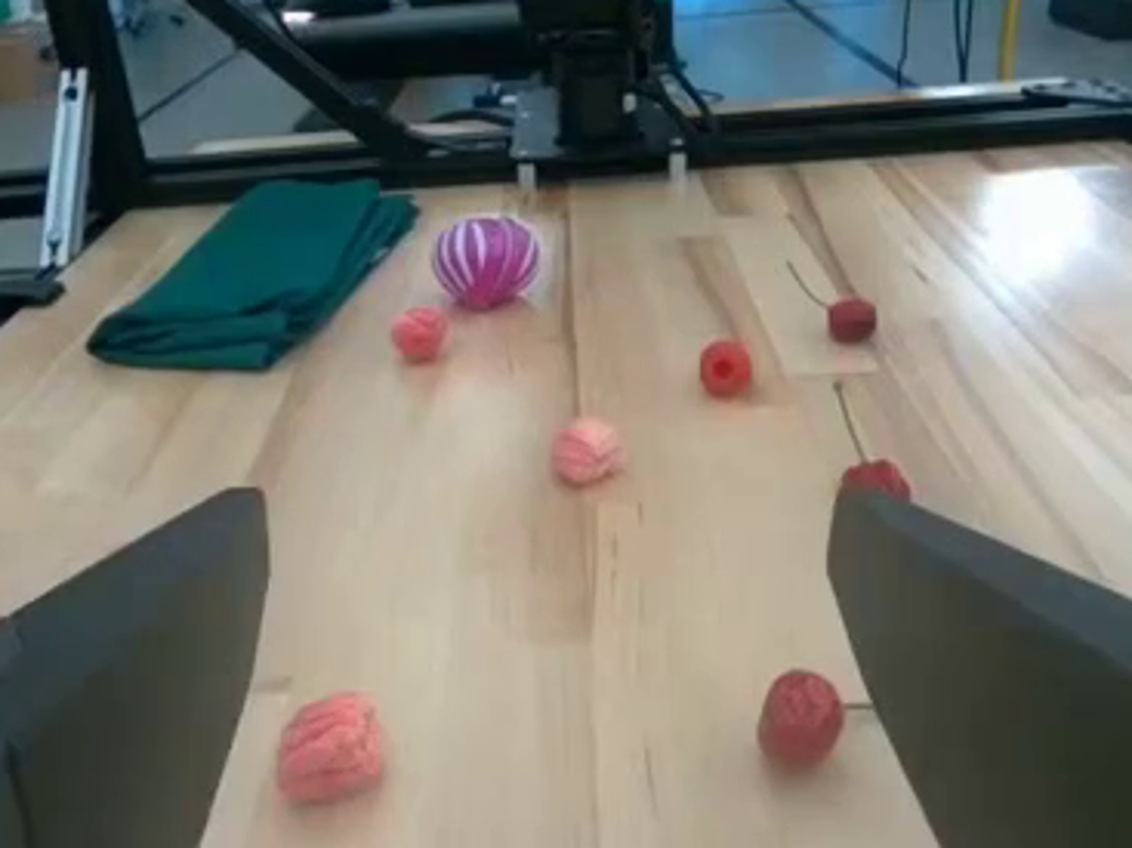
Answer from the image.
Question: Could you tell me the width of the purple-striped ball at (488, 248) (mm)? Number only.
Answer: 55

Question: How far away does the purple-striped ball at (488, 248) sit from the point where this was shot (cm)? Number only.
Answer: 52

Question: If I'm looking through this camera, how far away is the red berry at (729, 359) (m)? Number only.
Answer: 0.43

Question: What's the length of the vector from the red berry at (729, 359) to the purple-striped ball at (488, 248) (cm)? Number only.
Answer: 15

